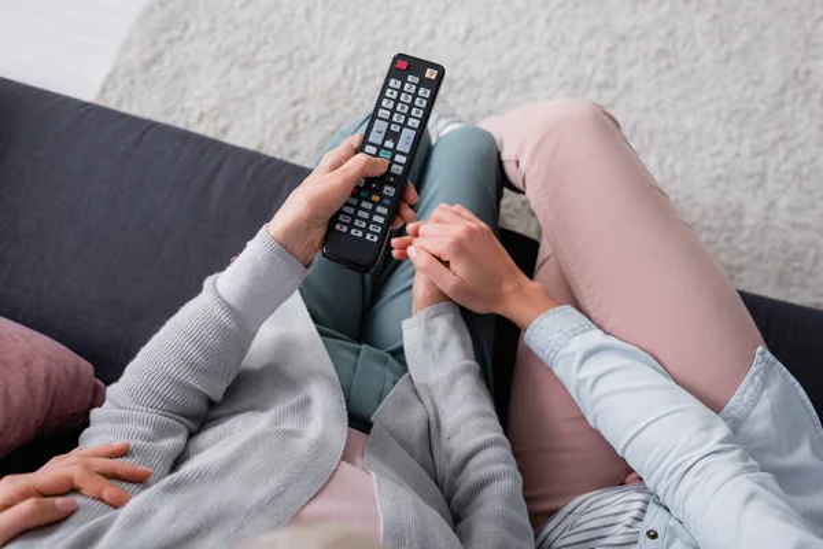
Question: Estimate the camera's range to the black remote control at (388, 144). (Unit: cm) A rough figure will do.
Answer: Approx. 107 centimeters

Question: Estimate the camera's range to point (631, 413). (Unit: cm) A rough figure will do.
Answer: Approx. 101 centimeters

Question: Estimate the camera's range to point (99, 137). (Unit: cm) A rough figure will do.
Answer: Approx. 128 centimeters

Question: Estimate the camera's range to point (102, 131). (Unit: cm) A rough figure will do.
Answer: Approx. 129 centimeters

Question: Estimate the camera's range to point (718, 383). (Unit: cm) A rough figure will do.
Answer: Approx. 104 centimeters

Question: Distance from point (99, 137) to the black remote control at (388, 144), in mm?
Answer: Approx. 389 millimeters

